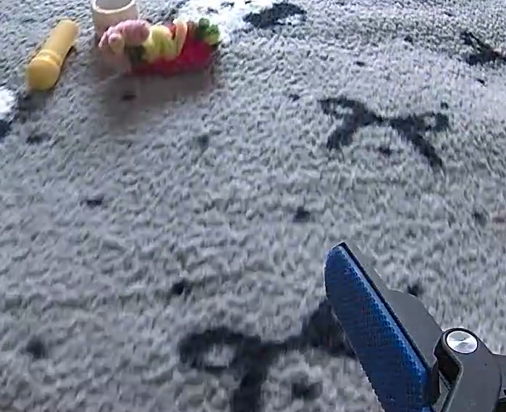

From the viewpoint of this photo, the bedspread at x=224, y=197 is 212 mm away.
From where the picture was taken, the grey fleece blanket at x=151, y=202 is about 207 mm away.
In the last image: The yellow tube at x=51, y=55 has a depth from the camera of 250 mm.
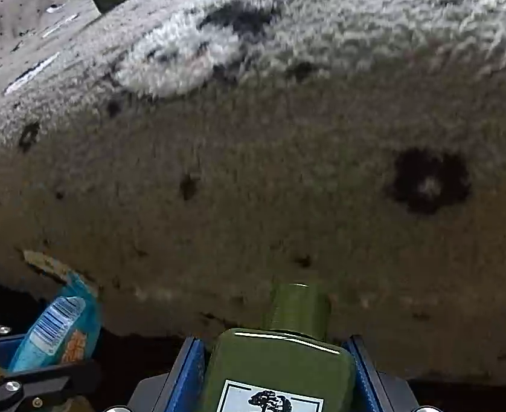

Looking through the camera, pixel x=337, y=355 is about 93 mm away.
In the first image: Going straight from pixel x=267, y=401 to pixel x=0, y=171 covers 178 mm.
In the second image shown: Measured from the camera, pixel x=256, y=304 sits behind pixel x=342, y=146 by 76 mm.
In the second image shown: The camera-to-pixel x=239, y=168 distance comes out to 150 mm.
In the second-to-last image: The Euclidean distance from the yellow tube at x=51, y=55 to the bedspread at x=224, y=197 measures 150 mm.
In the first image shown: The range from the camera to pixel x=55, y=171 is 216 mm.
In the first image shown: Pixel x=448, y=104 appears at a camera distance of 267 mm.
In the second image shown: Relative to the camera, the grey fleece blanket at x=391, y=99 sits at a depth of 120 mm.
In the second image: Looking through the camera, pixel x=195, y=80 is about 156 mm away.
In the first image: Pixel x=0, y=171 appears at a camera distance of 212 mm.
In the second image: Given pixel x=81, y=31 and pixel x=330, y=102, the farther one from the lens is pixel x=81, y=31.
